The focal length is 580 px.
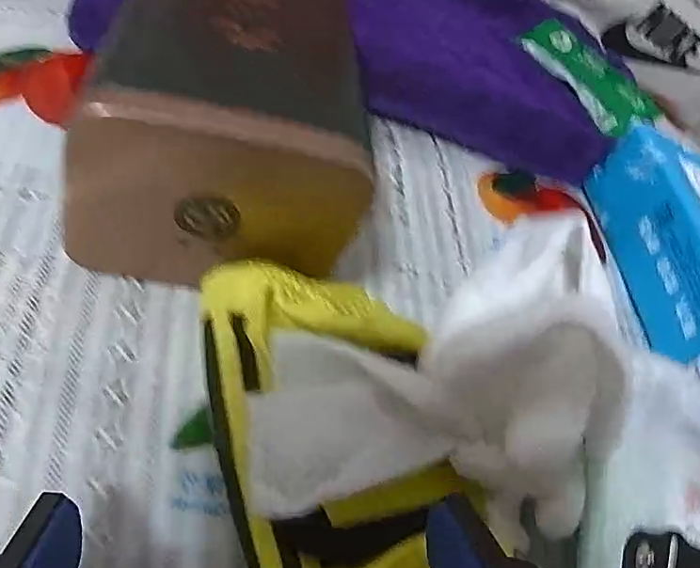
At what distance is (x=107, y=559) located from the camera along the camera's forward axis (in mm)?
117

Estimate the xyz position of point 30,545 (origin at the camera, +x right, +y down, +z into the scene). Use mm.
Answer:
(-52, 43, 77)

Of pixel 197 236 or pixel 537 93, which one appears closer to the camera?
pixel 197 236

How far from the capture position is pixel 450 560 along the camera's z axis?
0.098 meters

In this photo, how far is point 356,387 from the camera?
0.467ft

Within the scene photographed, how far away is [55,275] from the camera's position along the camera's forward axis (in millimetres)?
156

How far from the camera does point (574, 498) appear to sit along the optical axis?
14.6cm

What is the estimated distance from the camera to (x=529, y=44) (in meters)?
0.400

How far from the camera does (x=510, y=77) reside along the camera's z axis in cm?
35.7

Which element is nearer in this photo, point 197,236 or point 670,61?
point 197,236

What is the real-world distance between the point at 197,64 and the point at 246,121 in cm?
2.5

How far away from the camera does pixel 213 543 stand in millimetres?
130

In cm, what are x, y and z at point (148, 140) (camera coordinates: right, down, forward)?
(-4.6, -3.5, 12.8)

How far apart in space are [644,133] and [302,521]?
0.845 feet

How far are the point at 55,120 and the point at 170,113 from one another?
0.097 m

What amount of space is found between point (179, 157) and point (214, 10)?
0.061m

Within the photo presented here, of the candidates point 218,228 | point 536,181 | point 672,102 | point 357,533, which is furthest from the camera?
point 672,102
